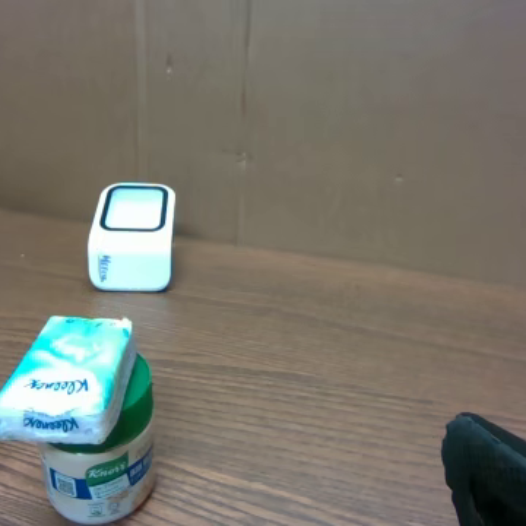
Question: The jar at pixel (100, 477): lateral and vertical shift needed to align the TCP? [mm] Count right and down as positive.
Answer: [-63, 138]

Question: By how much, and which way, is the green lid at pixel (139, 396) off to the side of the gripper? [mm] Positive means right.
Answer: -42

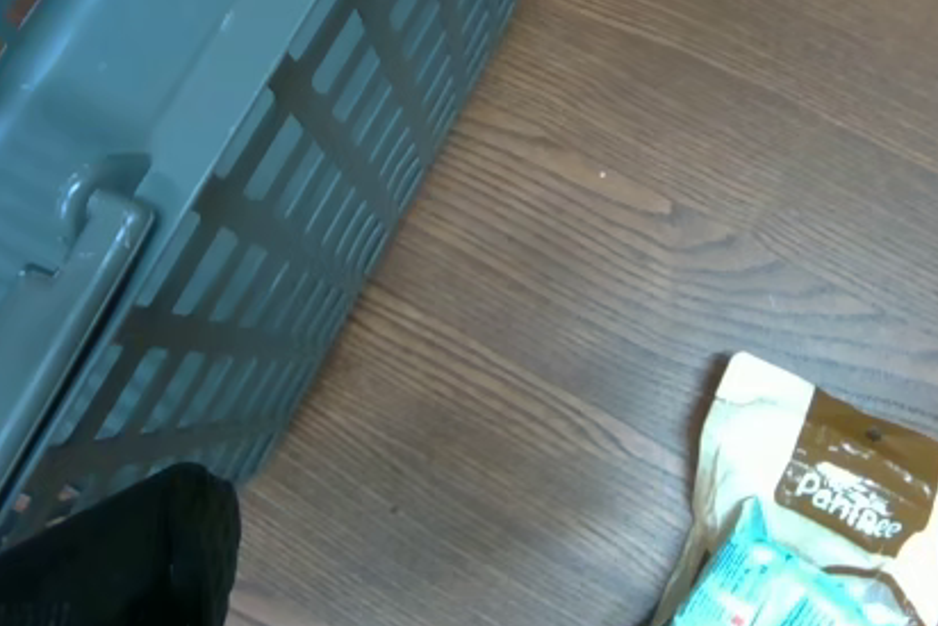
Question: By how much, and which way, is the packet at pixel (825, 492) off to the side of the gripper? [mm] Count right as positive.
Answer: 116

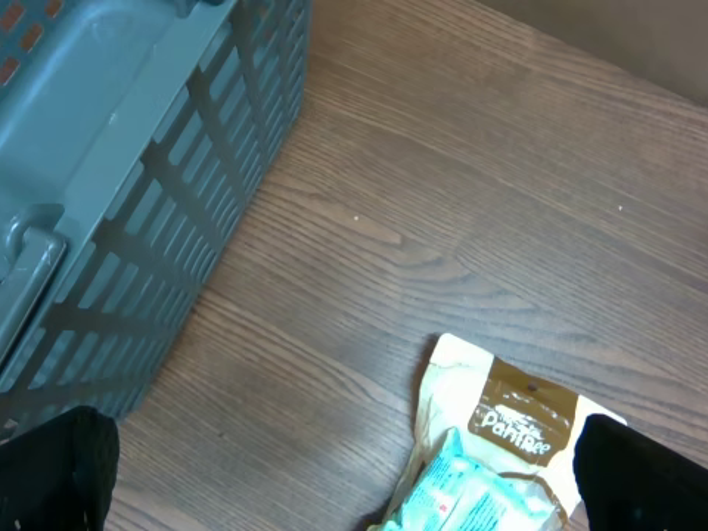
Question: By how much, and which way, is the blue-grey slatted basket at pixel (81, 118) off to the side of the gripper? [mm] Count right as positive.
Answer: -229

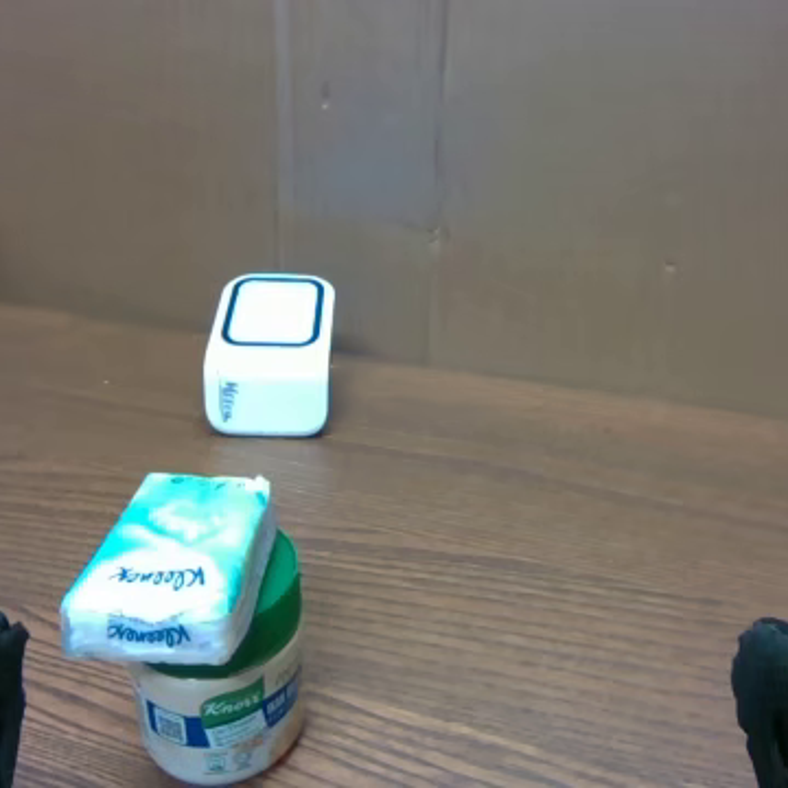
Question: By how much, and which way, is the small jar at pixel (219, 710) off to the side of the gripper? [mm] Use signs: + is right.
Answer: -63

